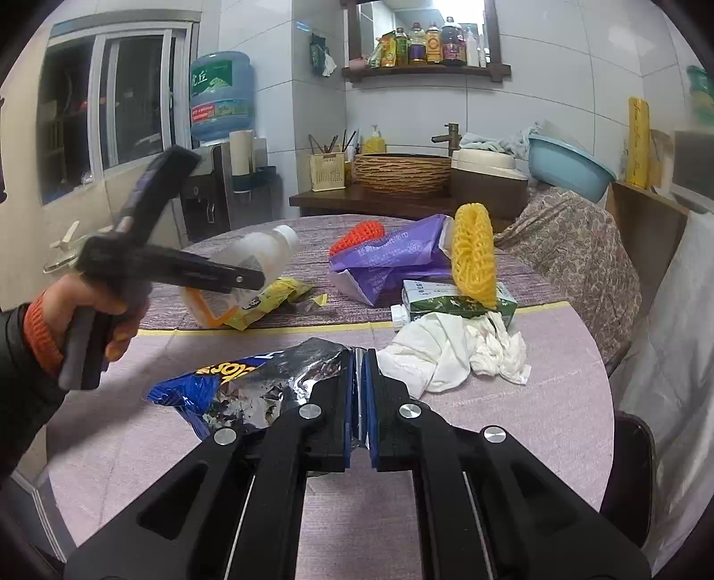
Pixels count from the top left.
Input: Is the point at (355,94) nearer the camera than the point at (442,205), or is it the reverse?
[A] the point at (355,94)
[B] the point at (442,205)
Output: [B]
Input: Please report how much more distance separates the camera from the point at (391,193) than from the point at (538,393).
[A] 110.4 centimetres
[B] 182.9 centimetres
[C] 303.0 centimetres
[D] 66.7 centimetres
Output: [D]
Input: The point at (462,347) or the point at (270,98): which one is farther away from the camera?
[A] the point at (270,98)
[B] the point at (462,347)
Output: [A]
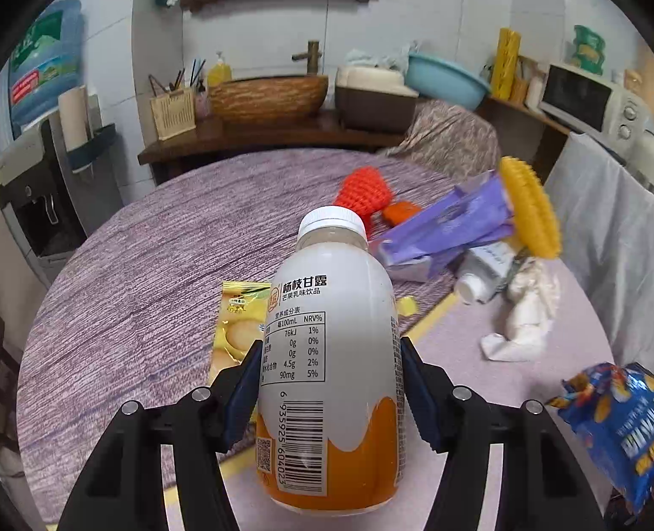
Input: Is the point at (136,265) nearer the camera than the point at (298,373), or is it the reverse?
[A] the point at (136,265)
[B] the point at (298,373)
Output: [B]
Input: Please report how much more distance separates the camera from the point at (171,208) than from the point at (490,178).
[A] 25.8 centimetres
[B] 12.9 centimetres
Output: [B]
Input: The point at (369,450) or the point at (461,74): which one is farther away from the camera?
[A] the point at (369,450)
[B] the point at (461,74)
Output: [B]
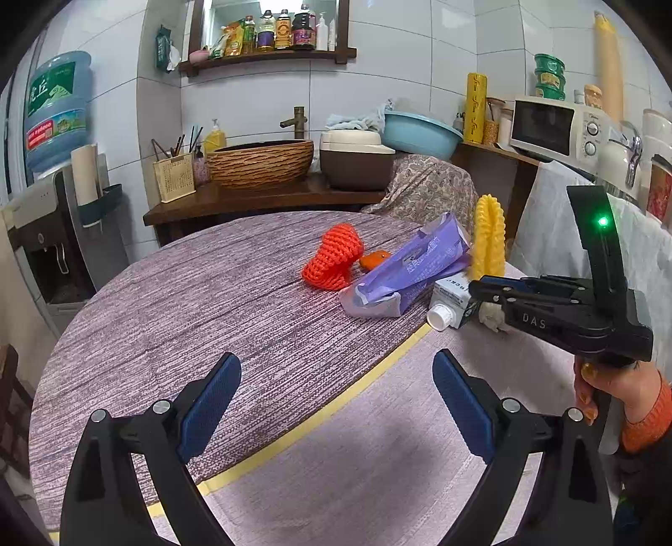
Input: Is the point at (241,76) nearer the camera than the point at (361,156), or is it the reverse?
[A] the point at (361,156)
[B] the point at (241,76)
Output: [A]
Input: Please report how much more distance separates the camera from the point at (391,177) than from the point at (303,423).
[A] 33.1 centimetres
[B] 10.9 centimetres
[C] 57.8 centimetres
[D] 19.0 centimetres
Output: [C]
Input: The point at (426,447) or the point at (299,263): which one is farther away from the camera?
[A] the point at (299,263)
[B] the point at (426,447)
Output: [A]
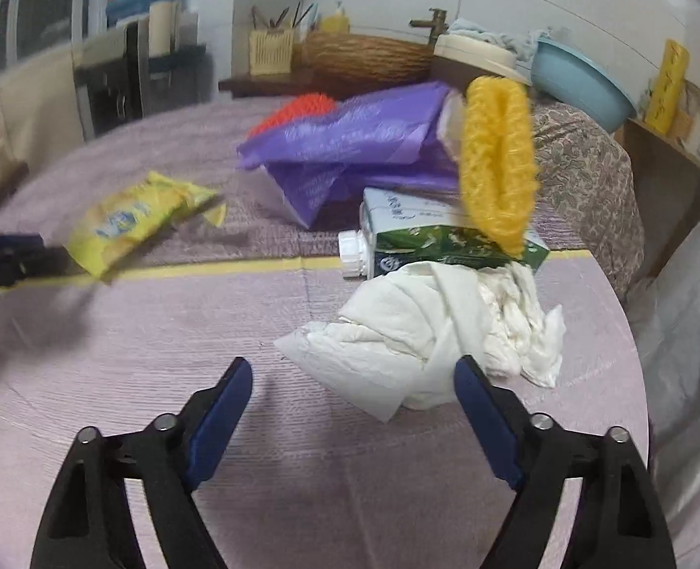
Input: Is the point at (160,166) nearer the camera than the point at (172,141), or is it the reverse?
[A] the point at (160,166)
[B] the point at (172,141)
Output: [A]
Input: Please report how much more distance separates the camera from the point at (204,72) than from the point at (344,312).
[A] 17.8 centimetres
[B] 32.8 centimetres
[C] 60.7 centimetres
Output: [C]
Input: The point at (531,359) or the point at (321,190): which one is farther away from the camera?
[A] the point at (531,359)
[B] the point at (321,190)
Output: [B]
